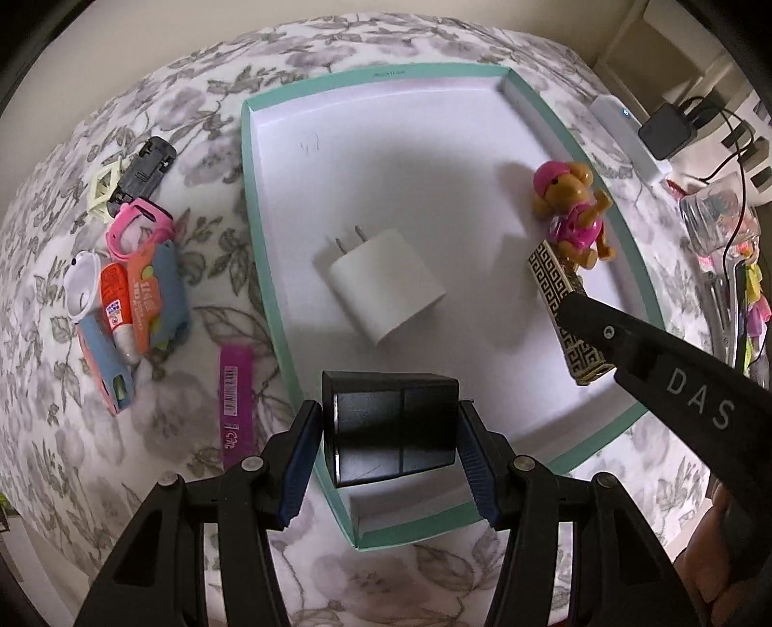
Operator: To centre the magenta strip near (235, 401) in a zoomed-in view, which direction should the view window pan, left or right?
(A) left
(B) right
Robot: (A) left
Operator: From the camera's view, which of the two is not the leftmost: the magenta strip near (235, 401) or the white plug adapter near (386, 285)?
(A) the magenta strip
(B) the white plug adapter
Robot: (B) the white plug adapter
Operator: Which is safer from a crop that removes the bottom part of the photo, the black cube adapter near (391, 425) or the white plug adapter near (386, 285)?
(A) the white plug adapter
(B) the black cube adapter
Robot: (A) the white plug adapter
